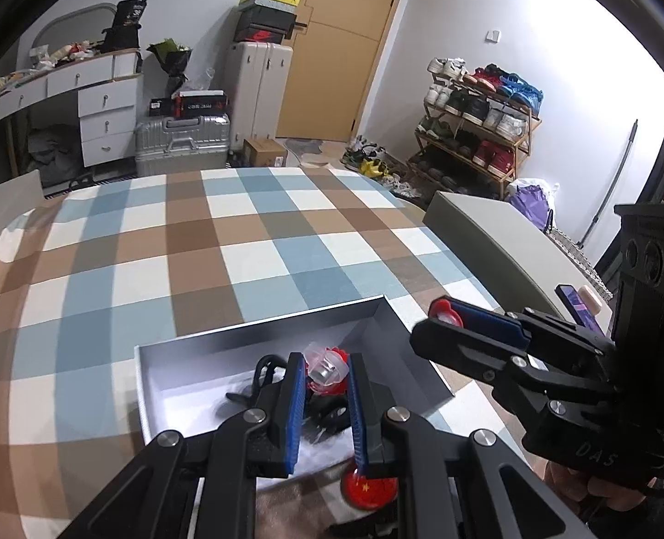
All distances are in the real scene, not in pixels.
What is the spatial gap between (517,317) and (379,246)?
0.860ft

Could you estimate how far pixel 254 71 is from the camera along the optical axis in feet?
3.87

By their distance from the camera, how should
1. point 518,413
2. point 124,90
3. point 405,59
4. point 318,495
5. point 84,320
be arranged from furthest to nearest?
point 405,59 > point 124,90 > point 84,320 > point 318,495 > point 518,413

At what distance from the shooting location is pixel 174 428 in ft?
0.49

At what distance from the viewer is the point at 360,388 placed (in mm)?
89

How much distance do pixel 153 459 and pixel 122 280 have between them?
252 millimetres

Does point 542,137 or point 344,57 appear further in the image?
point 344,57

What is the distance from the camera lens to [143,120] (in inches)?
38.94

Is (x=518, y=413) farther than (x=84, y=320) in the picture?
No

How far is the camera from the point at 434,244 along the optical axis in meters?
0.44

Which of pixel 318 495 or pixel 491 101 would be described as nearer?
pixel 318 495

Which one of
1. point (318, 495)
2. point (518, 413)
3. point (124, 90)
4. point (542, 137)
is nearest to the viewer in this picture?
point (518, 413)

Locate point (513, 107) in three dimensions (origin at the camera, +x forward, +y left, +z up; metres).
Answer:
(1.004, -0.882, 0.817)

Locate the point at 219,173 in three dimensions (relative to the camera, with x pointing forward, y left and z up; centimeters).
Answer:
(44.7, 19.4, 17.1)

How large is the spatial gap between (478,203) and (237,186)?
0.48m

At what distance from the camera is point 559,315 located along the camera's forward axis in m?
0.31

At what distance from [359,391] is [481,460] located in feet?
0.15

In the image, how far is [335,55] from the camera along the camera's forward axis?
67.99 inches

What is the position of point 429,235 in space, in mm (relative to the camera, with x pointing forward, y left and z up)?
(455, -163, 59)

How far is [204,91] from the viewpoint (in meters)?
1.02

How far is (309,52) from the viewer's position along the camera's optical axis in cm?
163.1

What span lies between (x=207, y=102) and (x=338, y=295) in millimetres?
1246

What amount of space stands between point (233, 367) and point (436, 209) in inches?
18.17
